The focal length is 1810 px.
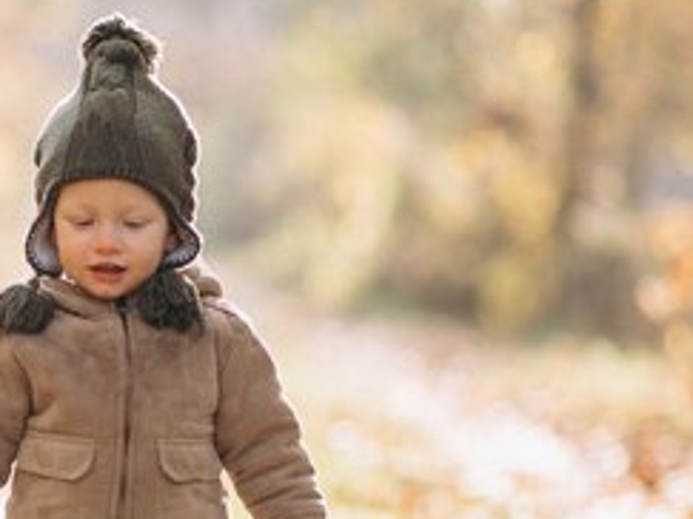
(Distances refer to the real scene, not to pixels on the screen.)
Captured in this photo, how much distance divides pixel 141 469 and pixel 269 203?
128 ft

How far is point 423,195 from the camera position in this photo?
82.2ft

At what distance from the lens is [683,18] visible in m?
20.6

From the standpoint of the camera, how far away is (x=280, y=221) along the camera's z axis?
134 feet

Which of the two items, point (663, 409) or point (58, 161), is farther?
point (663, 409)

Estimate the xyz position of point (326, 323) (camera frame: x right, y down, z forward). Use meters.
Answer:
(-0.28, 0.87, 24.70)

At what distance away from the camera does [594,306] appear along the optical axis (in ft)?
66.6

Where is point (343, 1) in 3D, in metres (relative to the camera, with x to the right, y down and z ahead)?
(-0.07, -5.14, 36.25)

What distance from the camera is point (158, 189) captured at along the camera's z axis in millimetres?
3639

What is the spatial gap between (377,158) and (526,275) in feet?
22.0

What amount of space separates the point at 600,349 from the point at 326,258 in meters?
11.5

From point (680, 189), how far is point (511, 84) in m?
15.2

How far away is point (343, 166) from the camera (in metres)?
29.8

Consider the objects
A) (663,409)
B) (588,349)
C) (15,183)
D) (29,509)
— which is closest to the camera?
(29,509)

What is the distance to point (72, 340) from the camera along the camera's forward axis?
3.66m

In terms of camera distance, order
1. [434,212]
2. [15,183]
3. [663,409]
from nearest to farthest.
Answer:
1. [663,409]
2. [434,212]
3. [15,183]

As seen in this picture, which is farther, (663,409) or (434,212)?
(434,212)

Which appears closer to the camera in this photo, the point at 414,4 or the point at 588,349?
the point at 588,349

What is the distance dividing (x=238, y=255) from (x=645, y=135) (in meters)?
20.2

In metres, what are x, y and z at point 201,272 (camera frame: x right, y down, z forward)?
(-0.31, 0.03, 3.89)

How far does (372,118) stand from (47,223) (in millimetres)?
24212

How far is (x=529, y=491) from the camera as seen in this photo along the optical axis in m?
10.5

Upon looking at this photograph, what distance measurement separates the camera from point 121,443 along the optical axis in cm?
363
